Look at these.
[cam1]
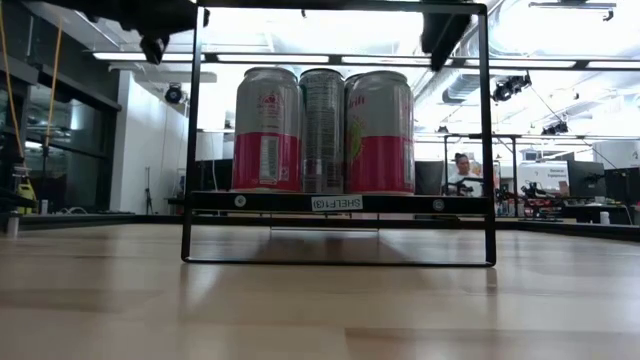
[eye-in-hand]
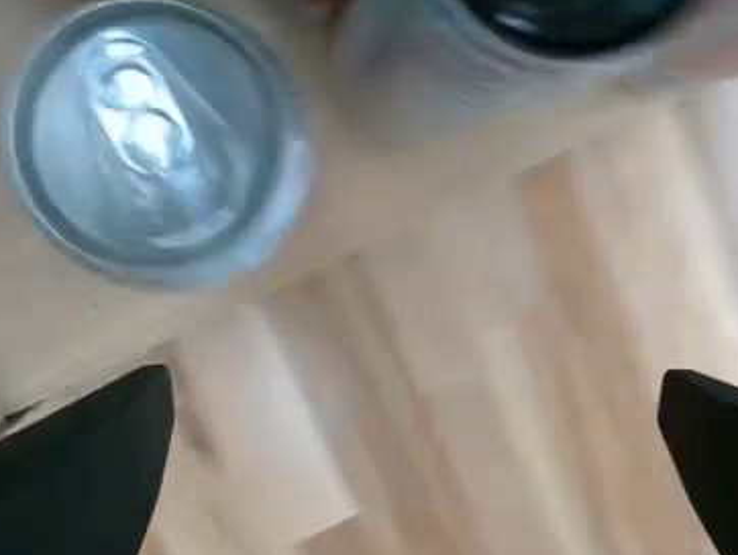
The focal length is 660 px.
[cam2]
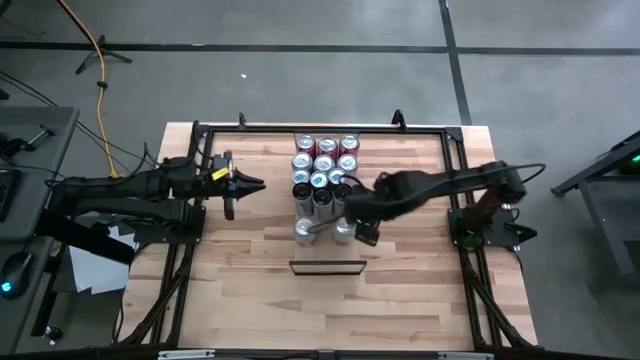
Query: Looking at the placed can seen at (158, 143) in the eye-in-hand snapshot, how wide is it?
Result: ~5.9 cm.
